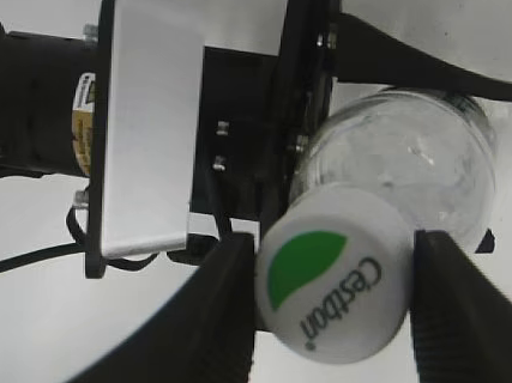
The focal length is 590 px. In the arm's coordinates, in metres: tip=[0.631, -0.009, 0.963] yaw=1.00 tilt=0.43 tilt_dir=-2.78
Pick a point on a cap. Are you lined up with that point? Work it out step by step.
Cap: pixel (333, 292)
Where the gripper would land: (336, 274)
Error right in the image ≈ 0.002 m
Error up in the image ≈ 0.000 m
Image right, in the arm's axes = (cos(yaw), sin(yaw)) = (cos(1.00), sin(1.00)) = (0.540, 0.841)
Image up, in the arm's axes = (-sin(yaw), cos(yaw)) = (-0.841, 0.540)
Move = error right × image right + error up × image up = 0.002 × (0.540, 0.841) + 0.000 × (-0.841, 0.540) = (0.001, 0.002) m
Goal = tip + move = (0.631, -0.009) + (0.001, 0.002) = (0.632, -0.007) m
Distance to move = √(0.001² + 0.002²) = 0.002 m
Lined up (within 0.02 m)? 0.002 < 0.02, so yes
